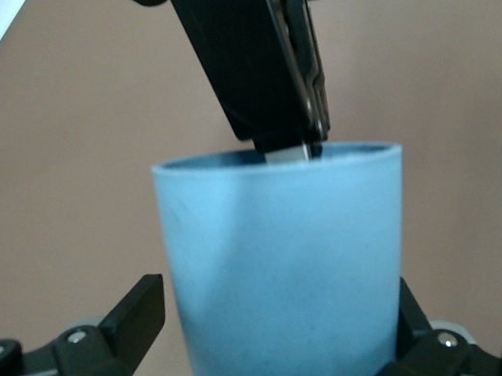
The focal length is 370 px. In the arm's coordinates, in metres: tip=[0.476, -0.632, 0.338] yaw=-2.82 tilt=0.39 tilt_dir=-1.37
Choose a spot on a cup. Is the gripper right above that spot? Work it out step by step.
Cup: pixel (283, 251)
Going straight down, the gripper lands at: (272, 297)
Error right in the picture ~ 0.005 m
Error up in the picture ~ 0.016 m
Picture right, in the arm's axes = (cos(yaw), sin(yaw)) = (cos(-2.82), sin(-2.82)) = (-0.949, -0.316)
Picture up, in the arm's axes = (-sin(yaw), cos(yaw)) = (0.316, -0.949)
Move = error right * picture right + error up * picture up = 0.005 * (-0.949, -0.316) + 0.016 * (0.316, -0.949) = (0.000, -0.017) m
New position = tip + move = (0.476, -0.632) + (0.000, -0.017) = (0.476, -0.649) m
Length of the move = sqrt(0.000**2 + (-0.017)**2) = 0.017 m
Lined up (within 0.02 m)? 0.017 < 0.02, so yes
